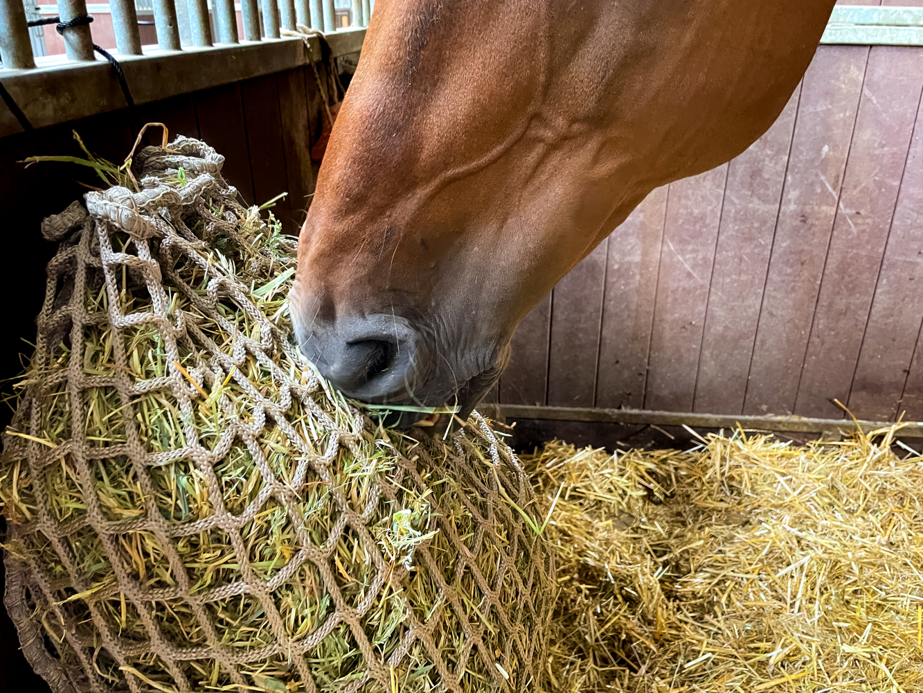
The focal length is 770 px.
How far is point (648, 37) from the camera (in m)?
1.108
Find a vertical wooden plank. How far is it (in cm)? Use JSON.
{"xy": [804, 226], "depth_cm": 247.8}
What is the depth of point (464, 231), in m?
1.171
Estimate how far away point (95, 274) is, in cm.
118.1
